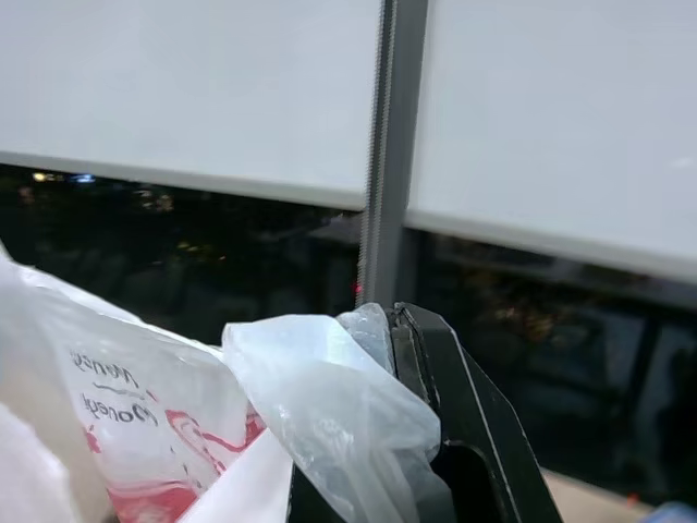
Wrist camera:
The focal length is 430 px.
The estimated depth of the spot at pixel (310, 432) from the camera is 6.3 centimetres.
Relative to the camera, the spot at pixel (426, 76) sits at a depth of 65.2 centimetres.
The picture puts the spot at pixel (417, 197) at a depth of 72.1 centimetres.
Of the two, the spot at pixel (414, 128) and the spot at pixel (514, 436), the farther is the spot at pixel (414, 128).
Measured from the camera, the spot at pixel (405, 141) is 69.1 centimetres away.
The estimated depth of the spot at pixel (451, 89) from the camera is 64.0 centimetres.
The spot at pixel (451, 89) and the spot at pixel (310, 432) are 66.4 centimetres apart.
